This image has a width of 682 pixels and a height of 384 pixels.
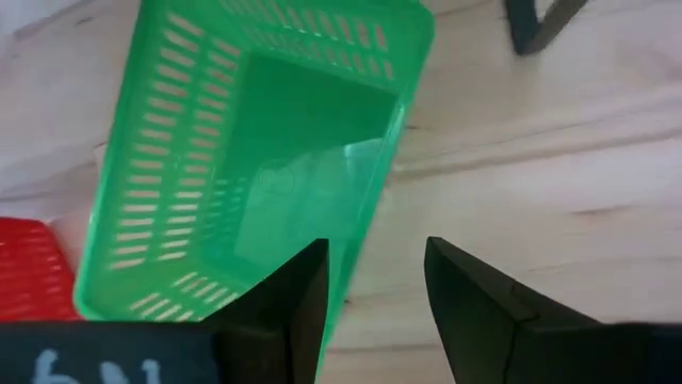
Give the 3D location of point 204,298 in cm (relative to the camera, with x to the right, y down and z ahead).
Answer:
(-6.9, 5.2, 17.2)

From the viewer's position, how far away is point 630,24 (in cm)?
13.1

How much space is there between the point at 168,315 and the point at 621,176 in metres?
0.20

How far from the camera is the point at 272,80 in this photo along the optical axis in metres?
0.18

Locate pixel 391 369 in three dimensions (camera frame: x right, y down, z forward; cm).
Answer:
(2.4, 8.5, 16.5)

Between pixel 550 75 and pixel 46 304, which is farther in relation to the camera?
pixel 46 304

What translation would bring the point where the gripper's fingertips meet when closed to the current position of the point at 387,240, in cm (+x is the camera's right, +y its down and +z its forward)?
(1.1, 0.4, 5.6)

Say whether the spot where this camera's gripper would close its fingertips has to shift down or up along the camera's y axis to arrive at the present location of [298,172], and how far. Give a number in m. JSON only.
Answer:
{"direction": "up", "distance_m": 0.029}

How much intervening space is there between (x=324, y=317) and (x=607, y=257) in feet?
0.39

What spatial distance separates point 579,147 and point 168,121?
0.17 meters

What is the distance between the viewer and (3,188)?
0.27 meters

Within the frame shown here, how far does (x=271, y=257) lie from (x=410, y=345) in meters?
0.08

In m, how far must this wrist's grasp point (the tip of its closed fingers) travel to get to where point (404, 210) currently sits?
0.06

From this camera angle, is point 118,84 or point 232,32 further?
point 118,84

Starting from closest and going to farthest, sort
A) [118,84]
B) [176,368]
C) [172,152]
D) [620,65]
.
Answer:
[176,368], [620,65], [172,152], [118,84]

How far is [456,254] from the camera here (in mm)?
91

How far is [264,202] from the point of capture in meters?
0.18

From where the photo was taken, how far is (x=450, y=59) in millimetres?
154

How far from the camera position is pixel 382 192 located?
16.4 cm

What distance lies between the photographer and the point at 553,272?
14.1 cm

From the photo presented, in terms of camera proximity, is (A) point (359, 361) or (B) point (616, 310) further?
(A) point (359, 361)

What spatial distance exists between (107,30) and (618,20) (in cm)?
28.5

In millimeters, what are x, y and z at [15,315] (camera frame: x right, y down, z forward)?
(-172, 64, 180)

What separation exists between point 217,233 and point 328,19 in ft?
0.41

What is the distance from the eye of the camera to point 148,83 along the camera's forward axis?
144 mm

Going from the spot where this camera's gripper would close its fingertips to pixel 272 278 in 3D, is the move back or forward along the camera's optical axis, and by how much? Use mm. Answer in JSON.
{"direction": "back", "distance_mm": 33}

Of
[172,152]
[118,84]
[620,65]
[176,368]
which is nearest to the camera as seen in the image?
[176,368]
